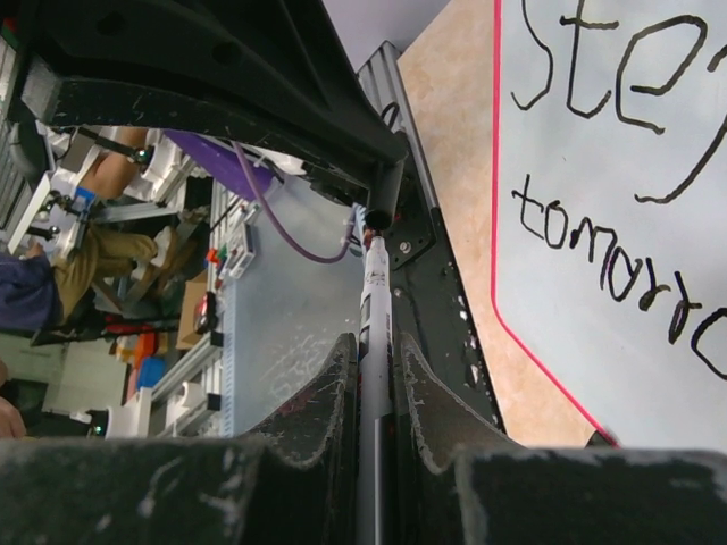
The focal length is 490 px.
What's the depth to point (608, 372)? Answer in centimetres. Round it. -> 29
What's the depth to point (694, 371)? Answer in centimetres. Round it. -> 23
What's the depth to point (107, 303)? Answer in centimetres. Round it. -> 336
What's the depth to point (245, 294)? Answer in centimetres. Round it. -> 90
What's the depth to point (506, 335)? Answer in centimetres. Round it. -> 44
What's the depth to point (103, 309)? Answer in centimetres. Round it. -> 336
